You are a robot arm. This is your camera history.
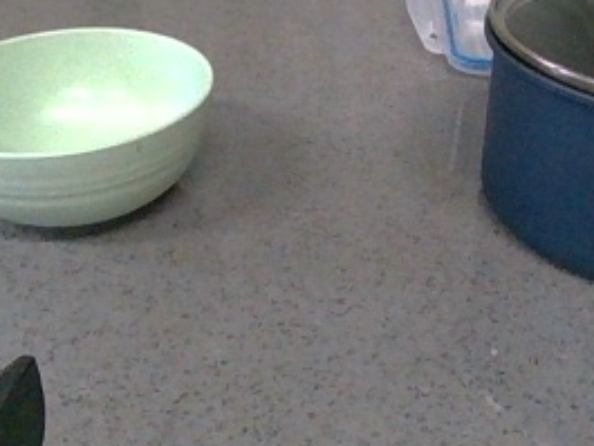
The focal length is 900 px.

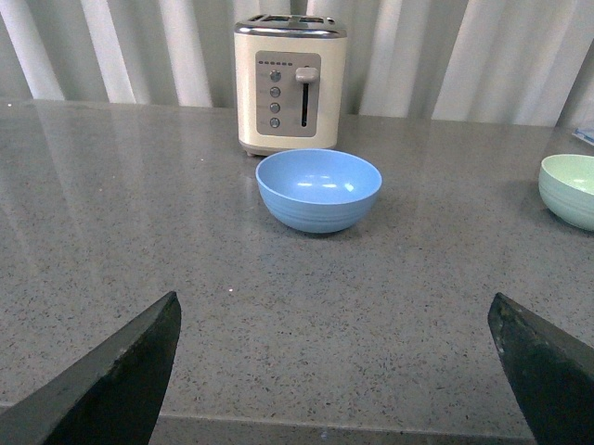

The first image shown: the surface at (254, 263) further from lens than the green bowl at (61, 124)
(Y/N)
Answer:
N
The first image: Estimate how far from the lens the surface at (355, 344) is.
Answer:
Roughly 341 millimeters.
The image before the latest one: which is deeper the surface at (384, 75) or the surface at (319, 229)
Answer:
The surface at (384, 75) lies farther out.
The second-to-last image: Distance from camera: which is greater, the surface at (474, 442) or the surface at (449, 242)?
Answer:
That's the surface at (449, 242).
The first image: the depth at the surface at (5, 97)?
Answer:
Somewhere near 432 millimeters.
